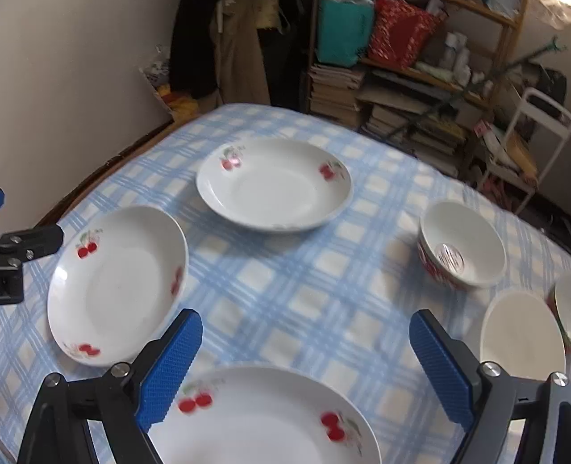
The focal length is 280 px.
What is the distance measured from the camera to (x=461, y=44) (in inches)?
25.96

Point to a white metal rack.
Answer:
[547, 118]

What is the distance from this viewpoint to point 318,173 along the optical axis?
14.50 inches

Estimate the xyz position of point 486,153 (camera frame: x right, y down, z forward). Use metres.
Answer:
(0.642, -0.258, 0.687)

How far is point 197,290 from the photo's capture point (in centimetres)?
25.2

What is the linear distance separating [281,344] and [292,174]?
22.9cm

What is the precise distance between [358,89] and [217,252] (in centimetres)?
89.8

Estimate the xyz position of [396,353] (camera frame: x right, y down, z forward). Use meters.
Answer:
(0.099, 0.110, 0.217)

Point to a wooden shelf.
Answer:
(426, 78)

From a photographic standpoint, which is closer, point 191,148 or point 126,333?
point 126,333

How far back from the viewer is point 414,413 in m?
0.18

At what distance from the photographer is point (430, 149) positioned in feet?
3.05

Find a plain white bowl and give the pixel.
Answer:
(524, 337)

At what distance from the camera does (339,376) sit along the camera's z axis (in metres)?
0.21

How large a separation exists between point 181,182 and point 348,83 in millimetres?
790

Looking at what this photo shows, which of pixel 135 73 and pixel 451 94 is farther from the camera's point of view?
pixel 135 73

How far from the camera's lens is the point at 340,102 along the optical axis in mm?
943

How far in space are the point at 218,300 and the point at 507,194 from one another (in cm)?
128.0

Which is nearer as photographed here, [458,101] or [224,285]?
[224,285]

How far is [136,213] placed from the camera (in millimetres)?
287
